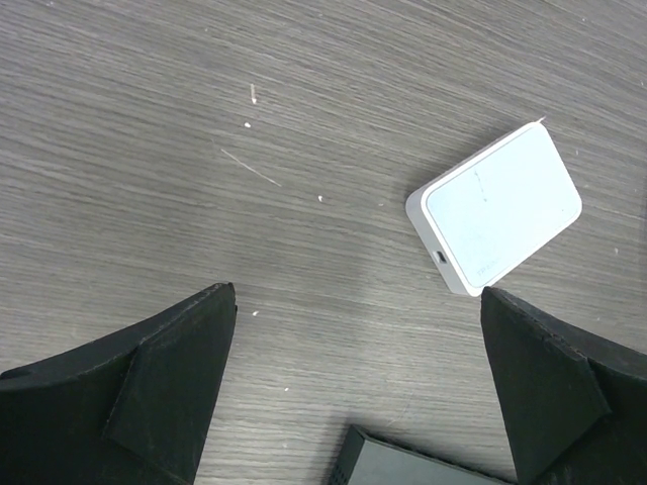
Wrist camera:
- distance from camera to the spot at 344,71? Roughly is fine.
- It's about 26 cm away.
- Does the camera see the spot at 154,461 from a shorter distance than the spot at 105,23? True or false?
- true
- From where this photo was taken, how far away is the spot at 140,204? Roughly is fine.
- 23 cm from the camera.
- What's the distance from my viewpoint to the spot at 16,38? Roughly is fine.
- Looks like 22 cm.
